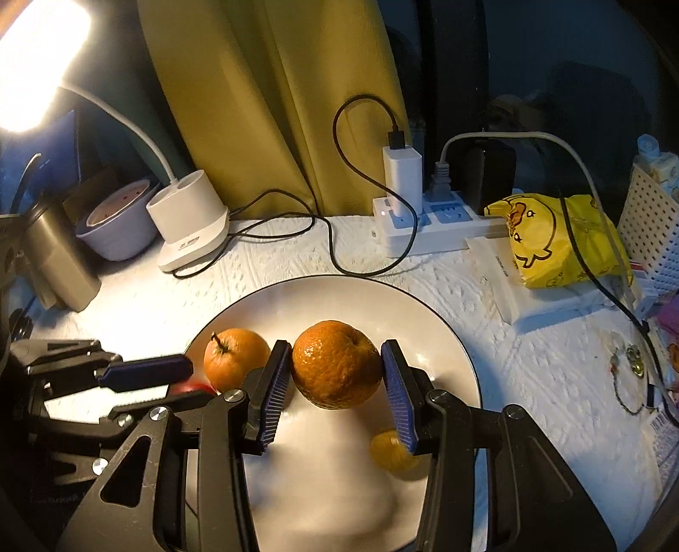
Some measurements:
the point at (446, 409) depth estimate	69 mm
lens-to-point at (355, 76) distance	173 mm
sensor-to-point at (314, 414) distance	135 mm
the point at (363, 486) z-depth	101 mm
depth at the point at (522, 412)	60 mm
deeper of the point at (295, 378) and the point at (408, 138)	the point at (408, 138)
